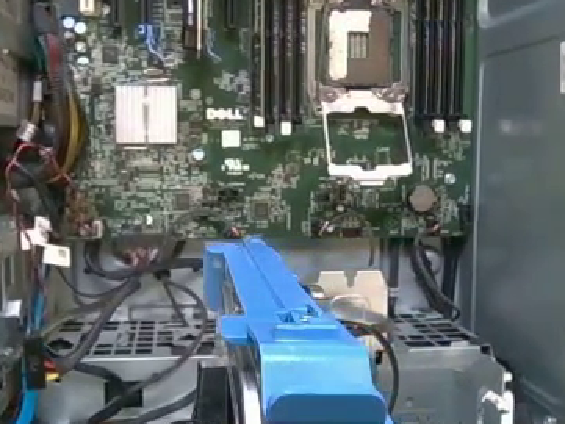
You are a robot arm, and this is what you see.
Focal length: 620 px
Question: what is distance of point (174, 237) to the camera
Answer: 0.466 meters.

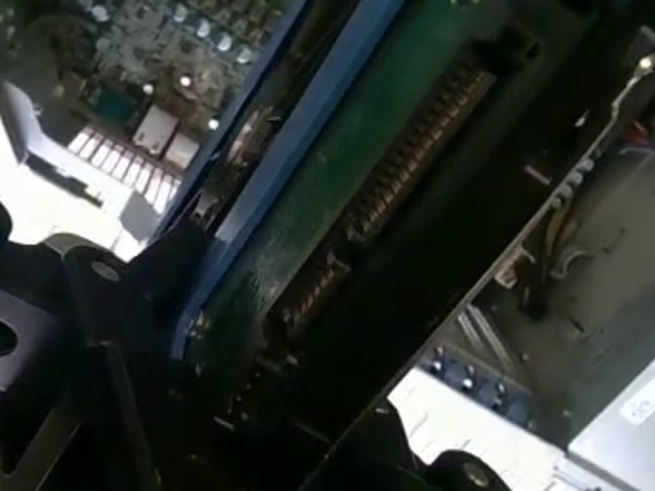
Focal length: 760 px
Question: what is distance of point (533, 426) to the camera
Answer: 0.377 meters.

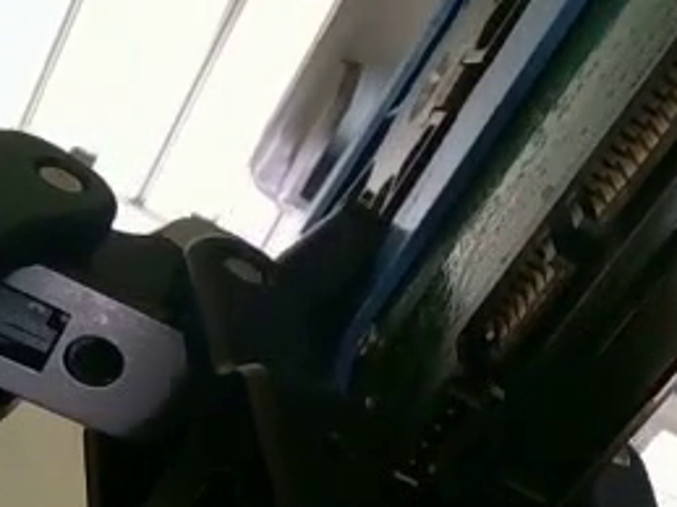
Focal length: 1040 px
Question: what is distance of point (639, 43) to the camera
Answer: 0.108 meters.

